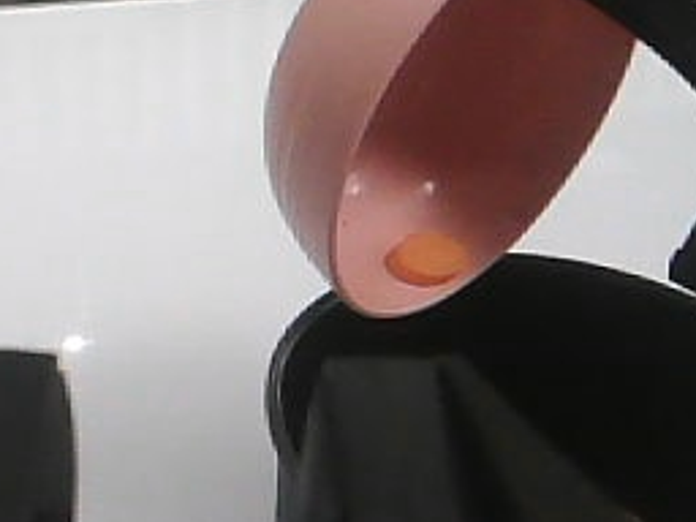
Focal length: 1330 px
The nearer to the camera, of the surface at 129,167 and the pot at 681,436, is the pot at 681,436.
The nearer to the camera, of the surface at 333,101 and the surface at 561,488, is the surface at 561,488.
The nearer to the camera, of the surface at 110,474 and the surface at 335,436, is the surface at 335,436.
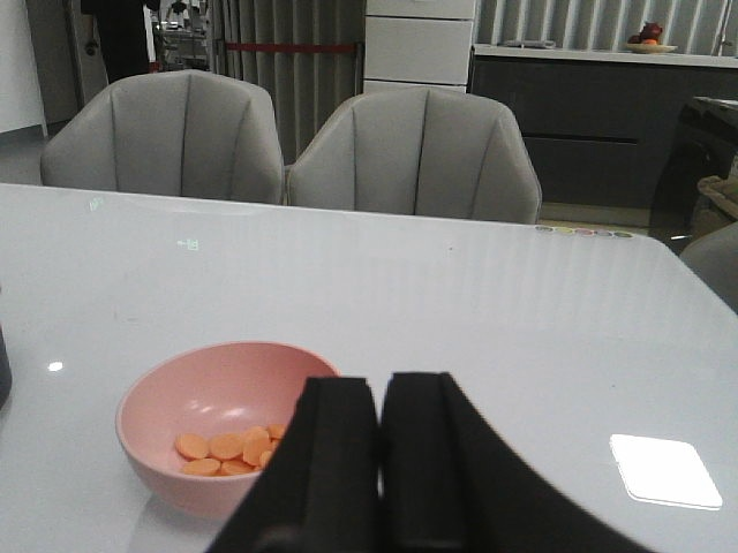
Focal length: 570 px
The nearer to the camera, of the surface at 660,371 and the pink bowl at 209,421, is the pink bowl at 209,421.
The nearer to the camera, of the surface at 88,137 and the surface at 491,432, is the surface at 491,432.
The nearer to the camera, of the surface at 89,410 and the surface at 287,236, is the surface at 89,410.
